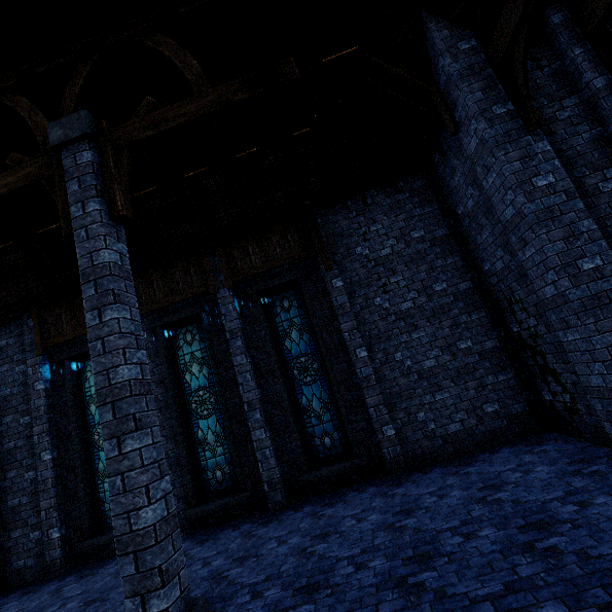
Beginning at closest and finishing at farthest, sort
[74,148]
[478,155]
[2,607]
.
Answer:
[74,148] < [478,155] < [2,607]

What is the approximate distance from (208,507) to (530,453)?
7.38m

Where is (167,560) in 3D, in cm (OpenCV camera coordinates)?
(-152, 279, 363)

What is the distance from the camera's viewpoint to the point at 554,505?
4.30 m

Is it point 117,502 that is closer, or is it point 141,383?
point 117,502

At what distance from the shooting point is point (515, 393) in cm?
755

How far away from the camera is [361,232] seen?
9013 millimetres

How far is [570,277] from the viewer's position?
4.84 metres

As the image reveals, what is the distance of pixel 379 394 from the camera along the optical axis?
314 inches

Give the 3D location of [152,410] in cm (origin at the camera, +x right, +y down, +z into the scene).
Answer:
(-196, 135, 427)

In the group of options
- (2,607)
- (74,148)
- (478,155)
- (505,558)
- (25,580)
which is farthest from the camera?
(25,580)

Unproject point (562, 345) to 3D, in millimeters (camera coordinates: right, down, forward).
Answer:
(4653, 713, 5848)

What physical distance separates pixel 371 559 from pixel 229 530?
4.43 metres

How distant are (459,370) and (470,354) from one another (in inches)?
19.3

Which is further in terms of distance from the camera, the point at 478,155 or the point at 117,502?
the point at 478,155

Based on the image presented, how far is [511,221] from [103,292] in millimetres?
6480

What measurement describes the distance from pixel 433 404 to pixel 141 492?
6.38m

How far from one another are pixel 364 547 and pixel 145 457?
135 inches

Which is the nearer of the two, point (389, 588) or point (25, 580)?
point (389, 588)

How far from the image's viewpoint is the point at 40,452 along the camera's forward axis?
9.14m

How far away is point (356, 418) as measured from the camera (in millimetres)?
8212

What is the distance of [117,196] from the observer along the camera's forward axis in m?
4.81

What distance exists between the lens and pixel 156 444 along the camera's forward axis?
412 centimetres
